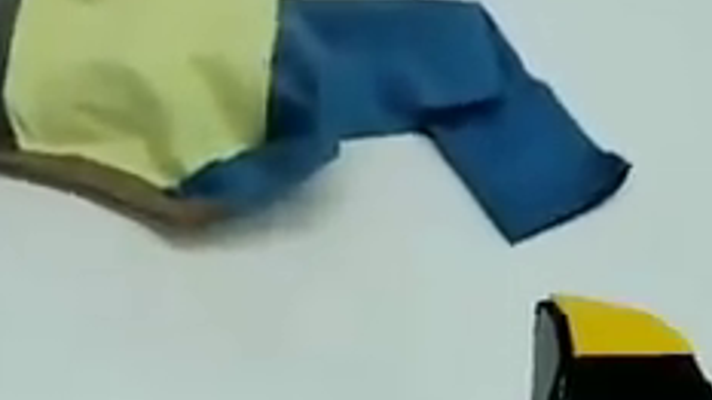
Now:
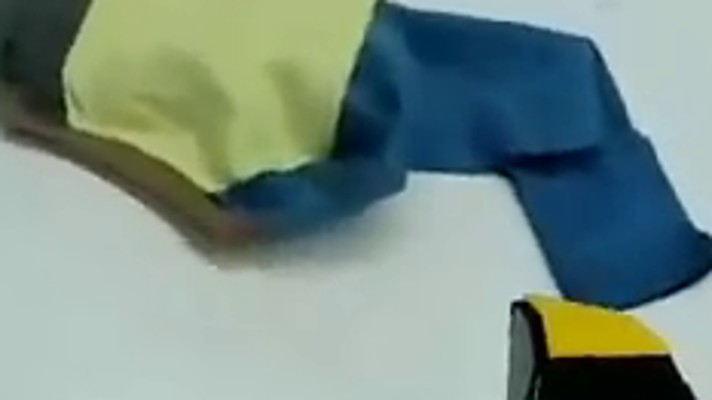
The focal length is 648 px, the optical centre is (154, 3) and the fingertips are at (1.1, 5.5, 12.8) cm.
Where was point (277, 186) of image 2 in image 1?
[224, 173]
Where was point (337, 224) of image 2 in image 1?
[282, 196]
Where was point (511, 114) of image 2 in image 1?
[416, 76]
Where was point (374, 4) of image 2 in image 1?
out of view
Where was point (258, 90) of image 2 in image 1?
[189, 88]
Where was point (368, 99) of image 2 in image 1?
[291, 84]
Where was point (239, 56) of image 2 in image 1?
[164, 59]
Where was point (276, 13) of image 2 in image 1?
[187, 15]
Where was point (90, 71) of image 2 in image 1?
[30, 94]
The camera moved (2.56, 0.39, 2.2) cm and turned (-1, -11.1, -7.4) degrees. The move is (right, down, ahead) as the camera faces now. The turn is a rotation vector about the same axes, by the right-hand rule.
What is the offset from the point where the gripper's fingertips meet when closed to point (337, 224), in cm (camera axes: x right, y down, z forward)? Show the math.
In image 1: (282, 196)
Lens distortion: too large to triangulate
Estimated depth ≈ 24.8 cm
Right of the camera ≈ 7.5 cm
Down from the camera ≈ 9.1 cm
Offset = (right, down, depth) - fingertips = (7.5, 9.1, 24.8) - (1.1, 5.5, 12.8) = (6.4, 3.6, 12.0) cm
Would the fingertips close on that exact spot? no
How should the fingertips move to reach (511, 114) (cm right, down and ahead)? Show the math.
In image 1: (416, 76)
Lens distortion: too large to triangulate
Estimated depth ≈ 28.5 cm
Right of the camera ≈ 17.8 cm
Down from the camera ≈ 5.5 cm
Offset = (right, down, depth) - fingertips = (17.8, 5.5, 28.5) - (1.1, 5.5, 12.8) = (16.7, 0.0, 15.7) cm
Would the fingertips close on that exact spot? no
